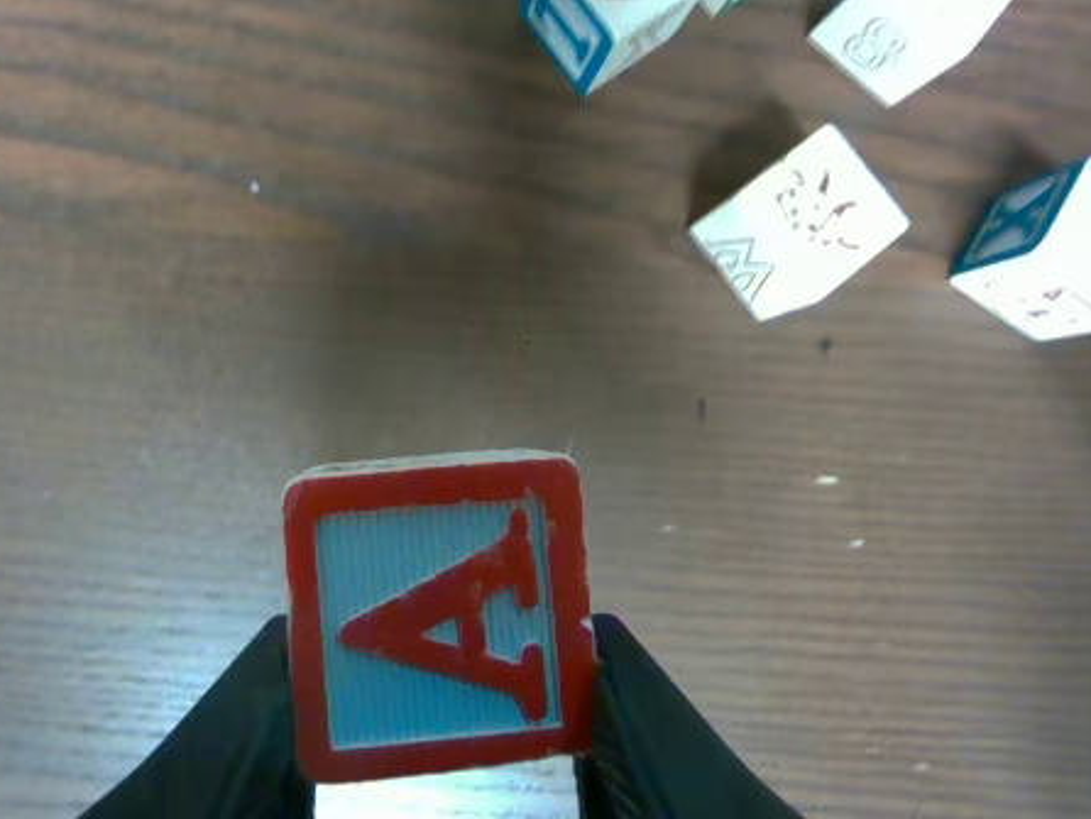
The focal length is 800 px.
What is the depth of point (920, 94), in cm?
21.8
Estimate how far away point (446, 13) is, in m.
0.208
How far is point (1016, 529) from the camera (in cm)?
20.9
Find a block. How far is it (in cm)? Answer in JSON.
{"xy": [439, 558], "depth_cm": 7.8}
